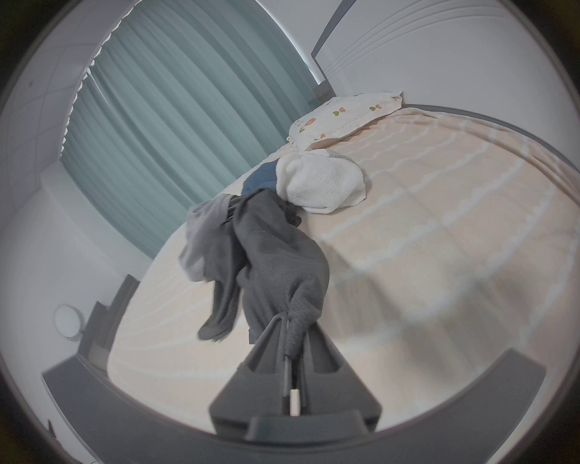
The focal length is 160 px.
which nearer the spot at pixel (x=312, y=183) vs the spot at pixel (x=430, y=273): spot at pixel (x=430, y=273)
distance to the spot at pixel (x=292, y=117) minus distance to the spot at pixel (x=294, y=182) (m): 0.949
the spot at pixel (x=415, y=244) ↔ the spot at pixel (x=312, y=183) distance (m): 0.171
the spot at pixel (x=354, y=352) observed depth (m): 0.116
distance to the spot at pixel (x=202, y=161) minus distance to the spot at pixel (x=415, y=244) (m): 1.185
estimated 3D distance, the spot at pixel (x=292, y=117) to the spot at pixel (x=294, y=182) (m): 1.335
